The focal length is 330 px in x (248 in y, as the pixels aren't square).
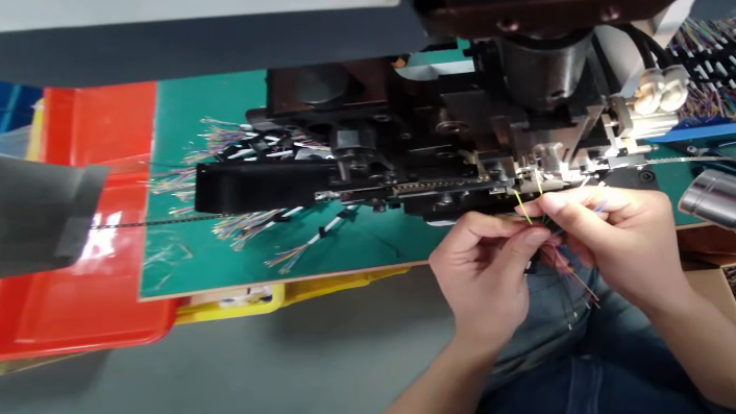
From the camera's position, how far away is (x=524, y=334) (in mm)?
352

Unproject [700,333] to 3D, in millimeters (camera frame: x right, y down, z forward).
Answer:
(230, 132, 177)

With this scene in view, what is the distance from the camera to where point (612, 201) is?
0.568ft

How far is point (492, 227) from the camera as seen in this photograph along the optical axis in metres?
0.217

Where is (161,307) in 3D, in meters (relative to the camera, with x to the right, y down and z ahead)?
(-0.264, 0.187, 0.673)

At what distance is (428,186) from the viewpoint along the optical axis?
0.232m

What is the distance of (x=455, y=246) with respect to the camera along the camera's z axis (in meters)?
0.236

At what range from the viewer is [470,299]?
0.234 meters

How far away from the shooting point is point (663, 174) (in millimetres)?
249

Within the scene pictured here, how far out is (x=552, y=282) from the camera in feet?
1.126

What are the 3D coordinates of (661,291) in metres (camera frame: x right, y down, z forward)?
(0.177, 0.078, 0.164)

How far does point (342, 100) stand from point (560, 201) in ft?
0.441

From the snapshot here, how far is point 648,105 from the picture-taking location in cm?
13.5
